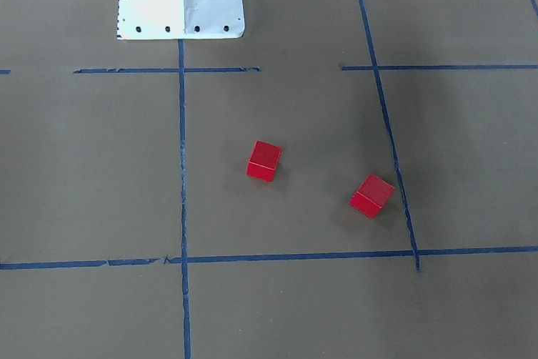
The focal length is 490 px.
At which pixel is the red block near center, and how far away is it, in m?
(263, 161), 0.863 m
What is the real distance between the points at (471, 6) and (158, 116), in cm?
75.8
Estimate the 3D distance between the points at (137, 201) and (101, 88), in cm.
25.7
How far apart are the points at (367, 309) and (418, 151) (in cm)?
33.4
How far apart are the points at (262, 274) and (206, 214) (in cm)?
14.6
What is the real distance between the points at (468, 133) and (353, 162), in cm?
24.5
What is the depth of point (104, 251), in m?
0.838
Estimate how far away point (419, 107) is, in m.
0.984
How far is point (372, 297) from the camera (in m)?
0.822
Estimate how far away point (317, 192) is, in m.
0.900
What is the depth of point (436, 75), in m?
1.021
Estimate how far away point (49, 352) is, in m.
0.769
